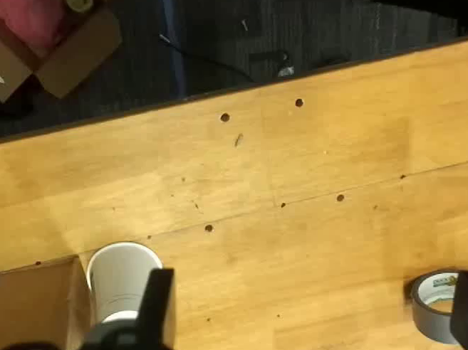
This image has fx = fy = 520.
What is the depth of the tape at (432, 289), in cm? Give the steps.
Real span ≈ 8.7 cm
Edge pixels: (433, 271), (433, 339)
Apparent span = 339 - 271 = 68 px
Distance from the camera = focal length · real span / apparent span = 520 · 8.7 / 68 = 66.5 cm
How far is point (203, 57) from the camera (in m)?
1.534
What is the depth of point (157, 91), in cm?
155.8
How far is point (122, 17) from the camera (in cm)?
144.6
